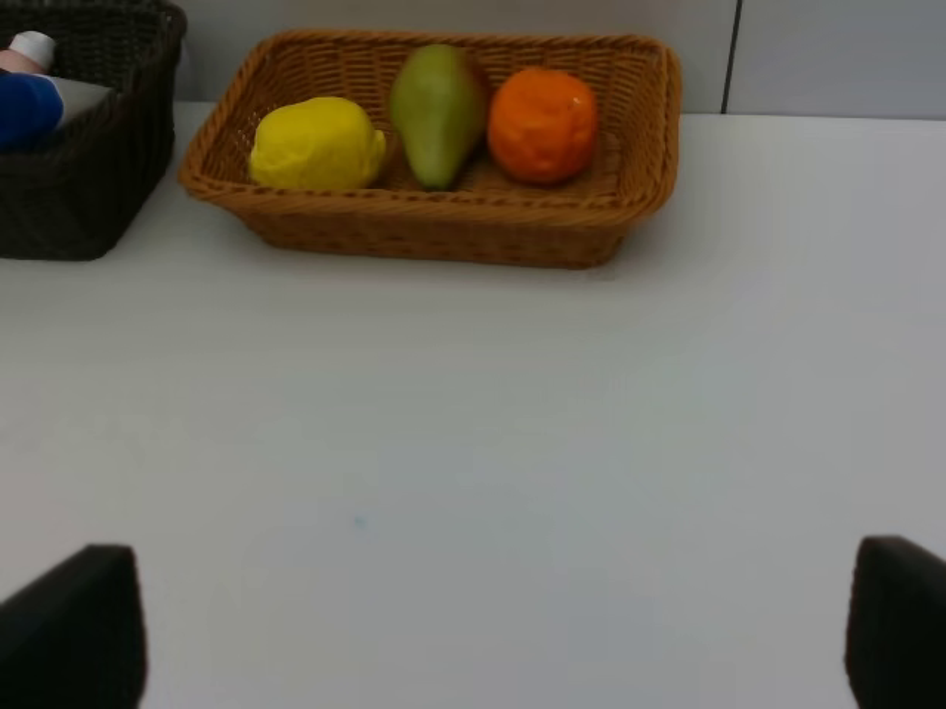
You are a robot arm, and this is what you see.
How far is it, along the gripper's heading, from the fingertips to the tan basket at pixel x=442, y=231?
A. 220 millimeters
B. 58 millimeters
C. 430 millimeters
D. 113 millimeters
C
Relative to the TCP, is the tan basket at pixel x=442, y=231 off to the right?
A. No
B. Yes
A
